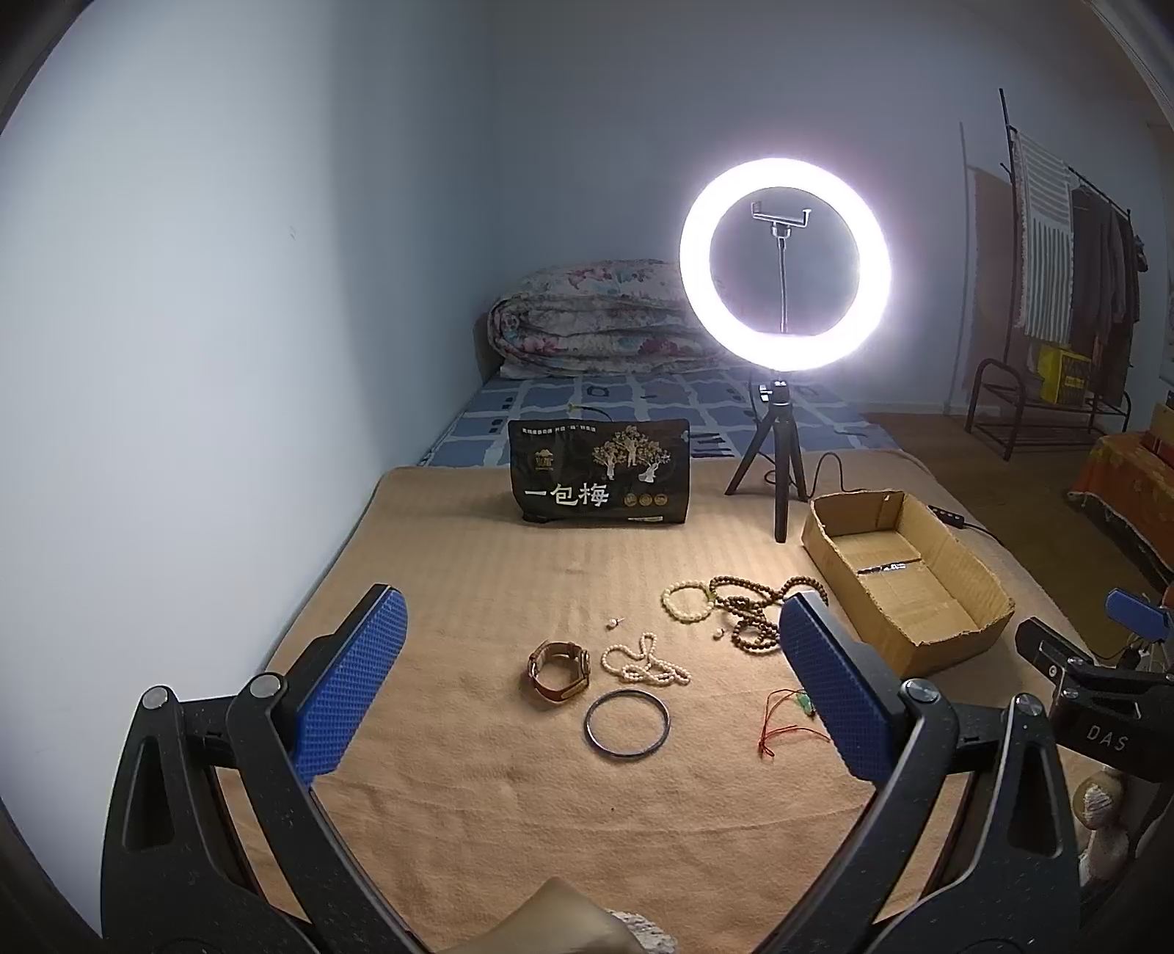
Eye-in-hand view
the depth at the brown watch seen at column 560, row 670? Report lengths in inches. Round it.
It's roughly 15 inches from the lens.
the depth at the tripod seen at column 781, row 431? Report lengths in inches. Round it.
It's roughly 22 inches from the lens.
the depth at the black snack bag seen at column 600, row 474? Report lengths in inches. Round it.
It's roughly 23 inches from the lens.
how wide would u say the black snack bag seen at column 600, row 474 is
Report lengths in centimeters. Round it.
About 14 centimeters.
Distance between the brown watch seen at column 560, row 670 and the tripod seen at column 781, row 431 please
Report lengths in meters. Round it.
~0.40 meters
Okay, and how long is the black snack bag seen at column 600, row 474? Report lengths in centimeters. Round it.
around 24 centimeters
